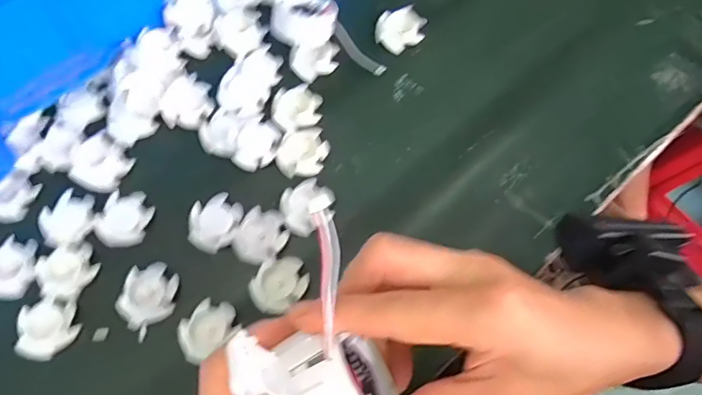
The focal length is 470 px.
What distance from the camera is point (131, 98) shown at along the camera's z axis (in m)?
0.387

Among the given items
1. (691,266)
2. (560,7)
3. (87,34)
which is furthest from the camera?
(691,266)

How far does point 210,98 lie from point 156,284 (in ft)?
0.533

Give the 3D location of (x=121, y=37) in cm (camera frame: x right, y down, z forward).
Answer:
(-20.0, -13.9, 41.3)

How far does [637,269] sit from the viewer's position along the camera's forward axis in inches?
9.89

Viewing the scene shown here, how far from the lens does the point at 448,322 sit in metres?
0.184

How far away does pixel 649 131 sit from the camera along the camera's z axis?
0.394m

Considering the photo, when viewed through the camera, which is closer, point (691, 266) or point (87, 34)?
point (87, 34)

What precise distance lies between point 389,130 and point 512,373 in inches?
10.13

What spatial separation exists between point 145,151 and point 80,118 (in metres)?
0.066

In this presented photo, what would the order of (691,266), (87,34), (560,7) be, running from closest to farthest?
(87,34) < (560,7) < (691,266)

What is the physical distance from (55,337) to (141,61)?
23.0 cm

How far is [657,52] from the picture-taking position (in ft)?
1.400

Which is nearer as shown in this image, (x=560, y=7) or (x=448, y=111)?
(x=448, y=111)

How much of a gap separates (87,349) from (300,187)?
199 mm

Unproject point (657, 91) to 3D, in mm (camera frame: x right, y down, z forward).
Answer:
(264, -91, 409)

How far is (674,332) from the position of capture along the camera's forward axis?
8.96 inches

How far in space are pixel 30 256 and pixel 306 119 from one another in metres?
0.243

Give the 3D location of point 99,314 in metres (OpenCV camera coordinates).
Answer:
(-0.191, 0.089, 0.360)

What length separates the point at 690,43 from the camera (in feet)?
1.394

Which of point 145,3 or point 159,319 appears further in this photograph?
point 145,3

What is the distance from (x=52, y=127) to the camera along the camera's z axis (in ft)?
1.323

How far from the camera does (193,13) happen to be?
428 millimetres
